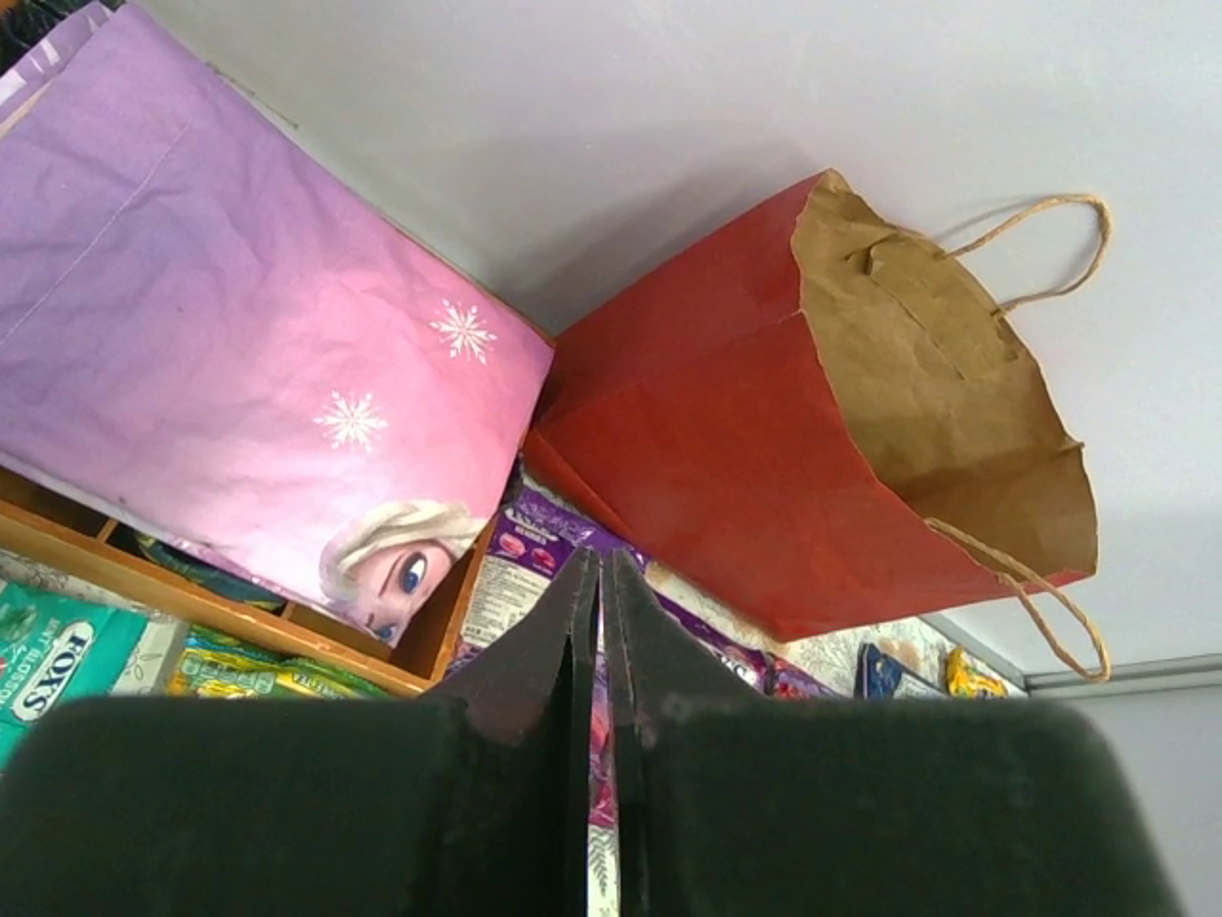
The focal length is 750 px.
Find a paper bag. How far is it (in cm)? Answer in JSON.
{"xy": [808, 411], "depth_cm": 34.6}
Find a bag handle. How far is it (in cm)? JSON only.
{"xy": [1007, 306], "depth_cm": 49.5}
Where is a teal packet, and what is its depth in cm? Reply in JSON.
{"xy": [65, 648], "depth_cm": 32.4}
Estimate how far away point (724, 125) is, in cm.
43.5
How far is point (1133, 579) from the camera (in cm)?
73.8
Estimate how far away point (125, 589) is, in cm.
34.5
